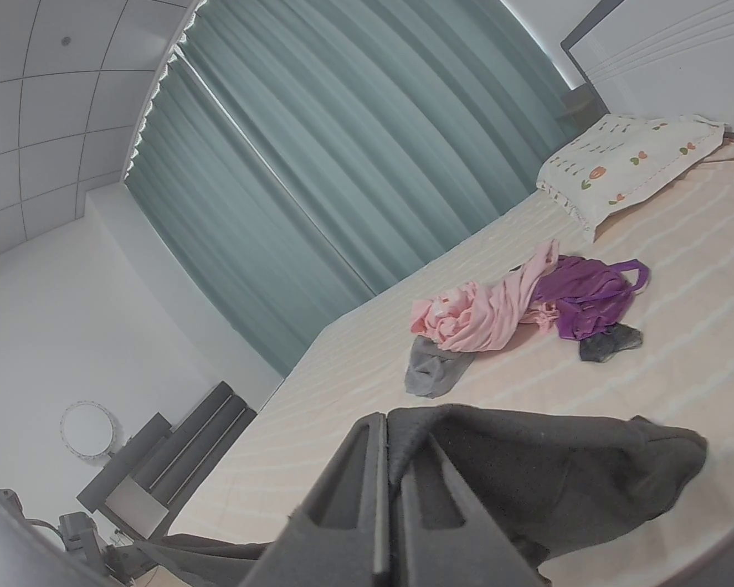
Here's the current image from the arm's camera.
What depth would a depth sensor at the camera report for the point at x=208, y=194? Reply in plain English.
Roughly 2.12m from the viewpoint.

Could you figure out which of the point at x=408, y=243 and the point at x=488, y=114 is farther away? Reply in plain English.
That's the point at x=408, y=243.

whats closer to the camera the point at x=419, y=99 or the point at x=307, y=454
Reply in plain English.
It looks like the point at x=307, y=454 is nearer.

Which has the larger depth value, the point at x=246, y=437 or the point at x=143, y=89? Reply in plain English.
Farther: the point at x=143, y=89

How much distance lies between the point at x=408, y=243 and the point at x=488, y=114, point to point? Reply in plain English.
That's roughly 0.89m.

